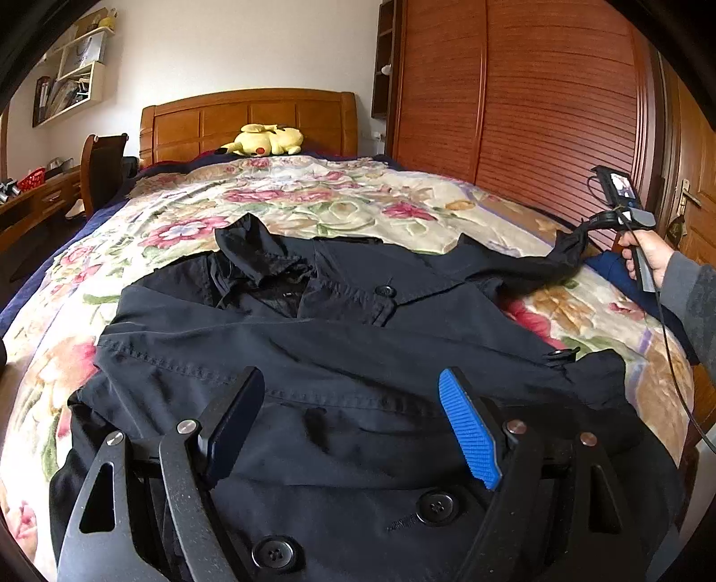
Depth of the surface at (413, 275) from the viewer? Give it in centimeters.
33.6 cm
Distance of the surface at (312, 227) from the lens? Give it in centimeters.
51.0 cm
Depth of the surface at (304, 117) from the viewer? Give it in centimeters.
143.7 cm
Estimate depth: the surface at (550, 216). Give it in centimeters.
63.5 cm
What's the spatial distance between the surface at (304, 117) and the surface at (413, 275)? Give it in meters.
1.608 m
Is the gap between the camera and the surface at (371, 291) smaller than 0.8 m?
yes
